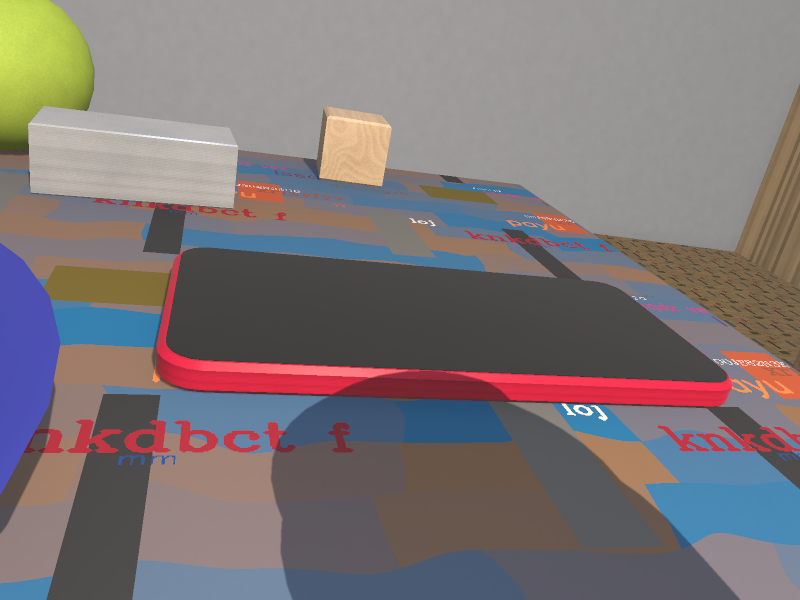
**Give the depth of the phone @ column 418, row 335 relative to the camera.
(a) 0.18 m
(b) 0.30 m**
a

**Which sits closer to the camera, the block @ column 353, row 147 or the surface at column 579, row 464, in this frame?
(a) the block @ column 353, row 147
(b) the surface at column 579, row 464**
b

**Camera-wise, the surface at column 179, row 206 or the surface at column 9, row 422, which is closer?
(a) the surface at column 179, row 206
(b) the surface at column 9, row 422**
b

